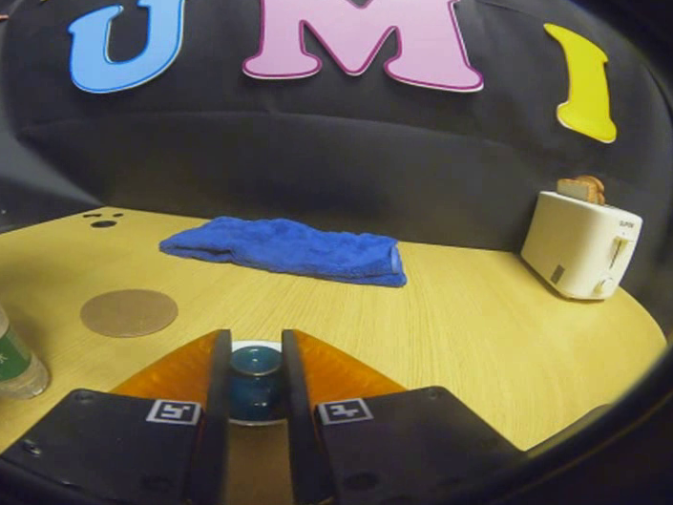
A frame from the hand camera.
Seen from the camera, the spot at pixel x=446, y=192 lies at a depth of 0.448m.
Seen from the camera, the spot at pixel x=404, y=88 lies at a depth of 0.360m.
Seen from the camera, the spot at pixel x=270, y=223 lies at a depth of 0.465m.
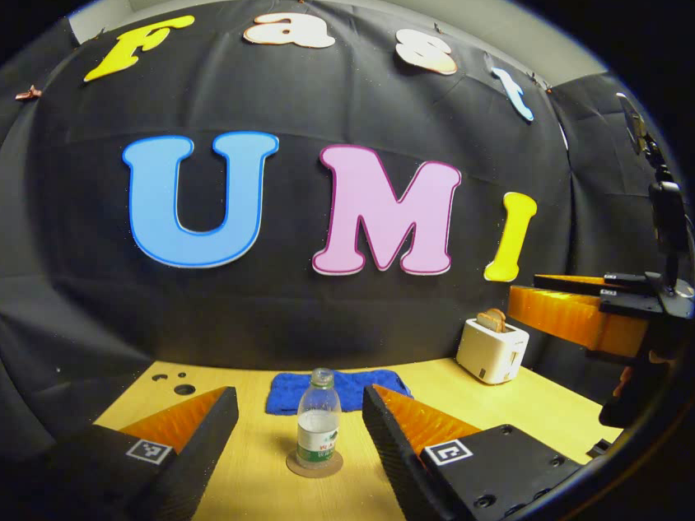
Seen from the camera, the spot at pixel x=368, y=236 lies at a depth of 0.566m.
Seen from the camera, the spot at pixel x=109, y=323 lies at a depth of 0.462m.
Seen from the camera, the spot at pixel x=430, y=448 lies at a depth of 0.071m.
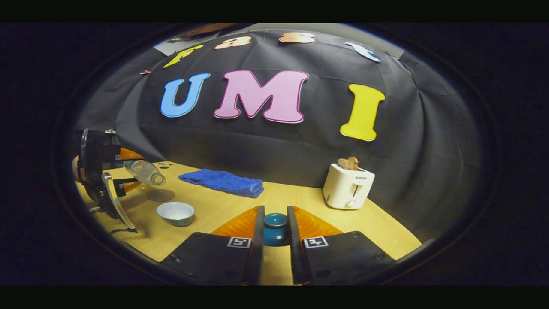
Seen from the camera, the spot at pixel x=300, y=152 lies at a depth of 0.500m.
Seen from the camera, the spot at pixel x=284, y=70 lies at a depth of 0.388m.
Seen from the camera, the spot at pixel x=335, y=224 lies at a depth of 0.268m.
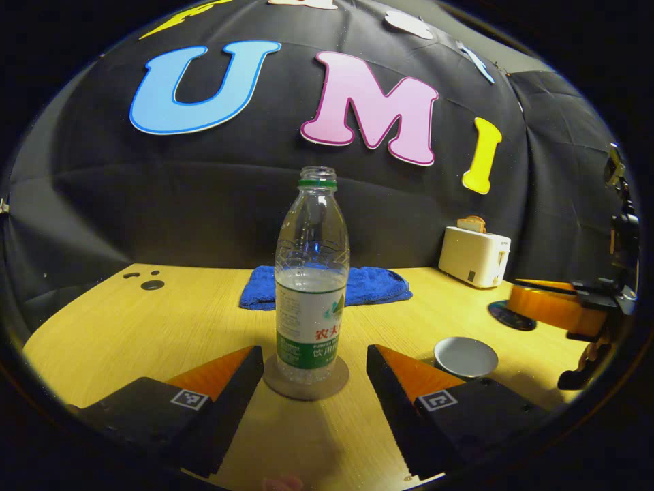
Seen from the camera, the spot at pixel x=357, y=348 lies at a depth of 0.260m.
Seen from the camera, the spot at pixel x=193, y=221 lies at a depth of 0.402m.
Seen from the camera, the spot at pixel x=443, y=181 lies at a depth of 0.537m.
